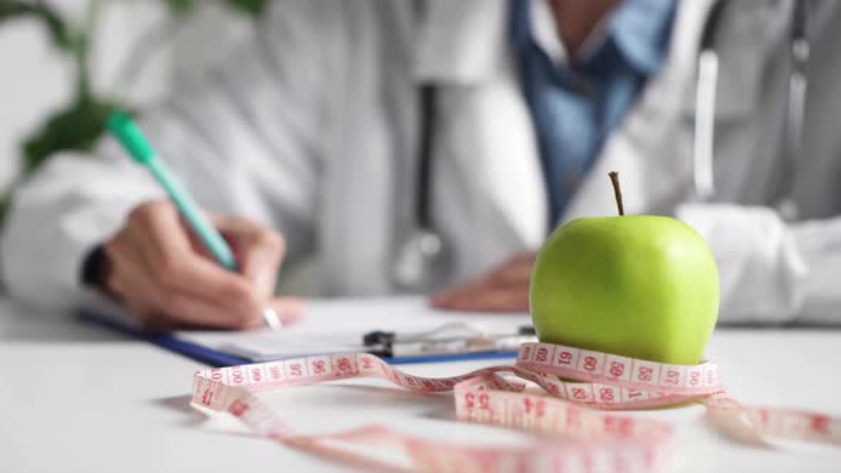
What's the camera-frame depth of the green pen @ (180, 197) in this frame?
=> 78.0 centimetres
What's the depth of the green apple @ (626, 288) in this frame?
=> 56.1 centimetres
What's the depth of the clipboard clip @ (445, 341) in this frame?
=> 66.5 centimetres
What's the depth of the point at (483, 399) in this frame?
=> 54.7 centimetres
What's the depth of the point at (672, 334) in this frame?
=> 56.9 centimetres
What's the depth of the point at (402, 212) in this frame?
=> 115.0 centimetres
